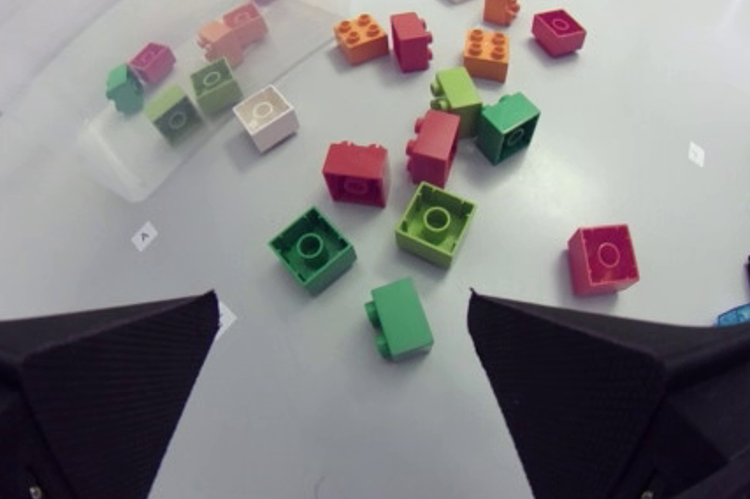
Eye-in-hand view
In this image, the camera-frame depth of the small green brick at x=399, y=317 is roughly 16.4 cm.
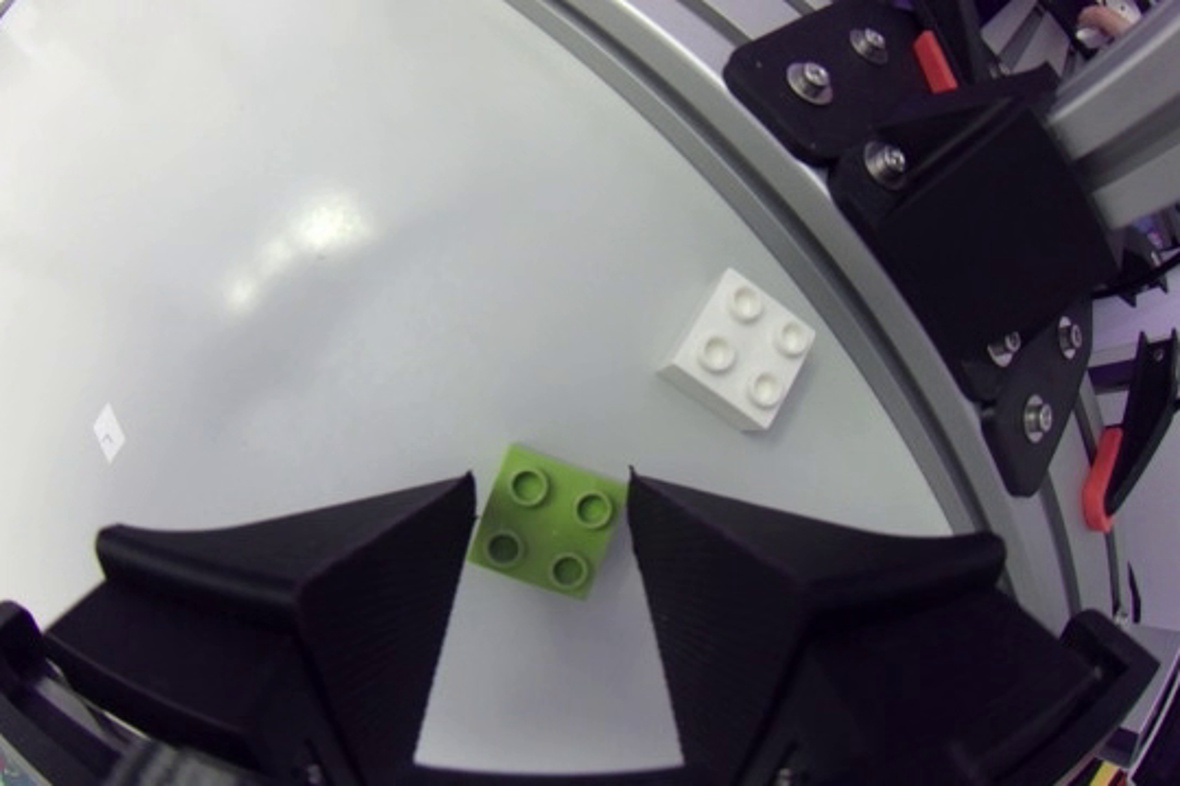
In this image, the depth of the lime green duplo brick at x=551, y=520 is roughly 11.6 cm.
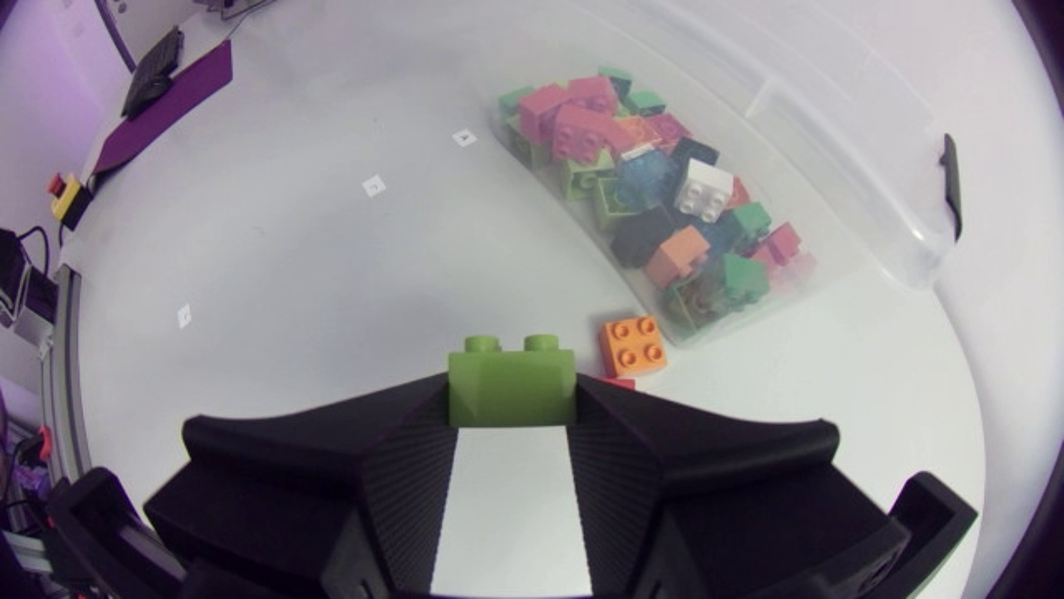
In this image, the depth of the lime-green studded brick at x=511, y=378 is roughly 9.0 cm.
